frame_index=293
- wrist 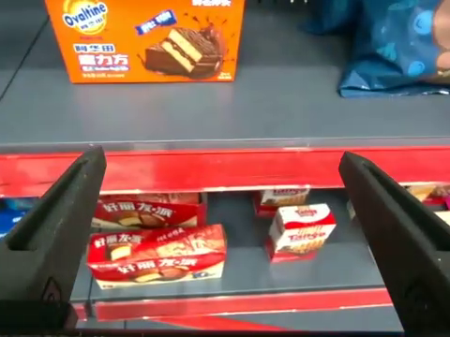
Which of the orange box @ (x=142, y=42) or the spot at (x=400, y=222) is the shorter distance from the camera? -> The spot at (x=400, y=222).
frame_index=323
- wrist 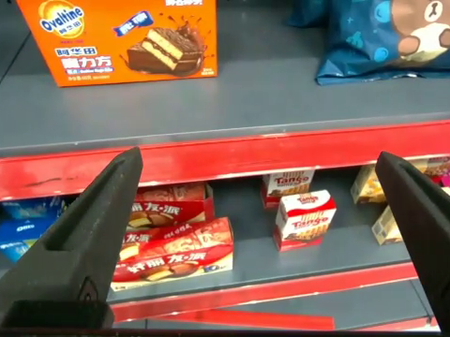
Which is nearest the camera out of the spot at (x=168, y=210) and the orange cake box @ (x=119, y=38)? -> The orange cake box @ (x=119, y=38).
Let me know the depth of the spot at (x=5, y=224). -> About 52.9 centimetres.
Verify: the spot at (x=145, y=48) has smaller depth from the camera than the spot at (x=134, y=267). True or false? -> True.
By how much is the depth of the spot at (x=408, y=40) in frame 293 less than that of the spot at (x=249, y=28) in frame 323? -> 12.9 centimetres.
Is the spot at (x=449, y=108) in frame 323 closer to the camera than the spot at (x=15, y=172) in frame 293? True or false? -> False.
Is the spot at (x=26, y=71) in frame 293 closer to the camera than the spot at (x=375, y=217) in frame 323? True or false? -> True.
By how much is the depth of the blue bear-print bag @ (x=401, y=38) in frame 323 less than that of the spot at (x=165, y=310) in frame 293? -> 26.9 centimetres.
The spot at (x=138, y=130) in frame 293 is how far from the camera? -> About 26.8 centimetres.
